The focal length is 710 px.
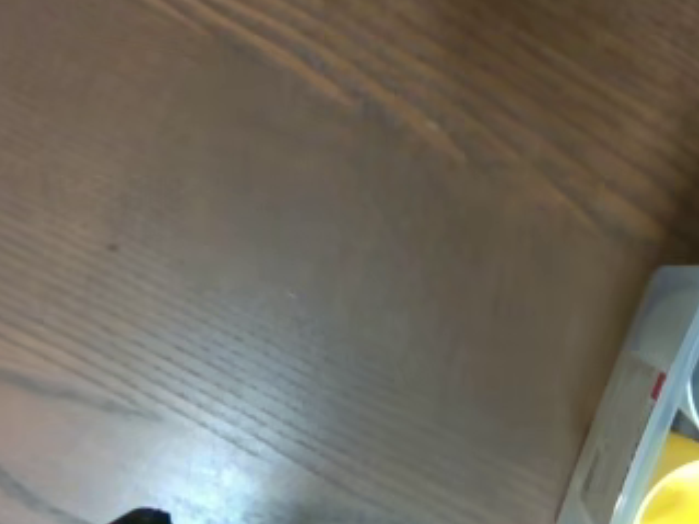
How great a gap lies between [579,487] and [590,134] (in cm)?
18.3

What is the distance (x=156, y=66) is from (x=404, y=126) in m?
0.12

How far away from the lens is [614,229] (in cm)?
35.9

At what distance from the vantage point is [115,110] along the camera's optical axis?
36.5 centimetres

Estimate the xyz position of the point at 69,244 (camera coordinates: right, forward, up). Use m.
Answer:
(-0.132, 0.370, 0.008)

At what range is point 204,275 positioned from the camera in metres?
0.37

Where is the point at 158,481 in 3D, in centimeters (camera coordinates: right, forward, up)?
(-9.4, 37.7, -11.1)

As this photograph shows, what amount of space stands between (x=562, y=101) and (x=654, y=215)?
77mm

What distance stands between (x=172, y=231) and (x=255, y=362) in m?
0.08

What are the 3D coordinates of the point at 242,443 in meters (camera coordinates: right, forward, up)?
(-0.053, 0.374, -0.093)

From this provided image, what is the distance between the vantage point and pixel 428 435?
37.0 centimetres

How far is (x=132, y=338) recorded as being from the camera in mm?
372

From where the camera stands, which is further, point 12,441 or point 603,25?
point 12,441

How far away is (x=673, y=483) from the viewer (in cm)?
32.9

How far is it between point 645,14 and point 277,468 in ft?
0.99

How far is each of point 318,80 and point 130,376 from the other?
17.3 cm

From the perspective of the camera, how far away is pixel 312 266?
0.37 meters

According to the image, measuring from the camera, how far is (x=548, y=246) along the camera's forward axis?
1.185ft

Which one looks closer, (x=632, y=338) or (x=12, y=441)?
(x=632, y=338)

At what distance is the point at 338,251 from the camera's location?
36.6 cm
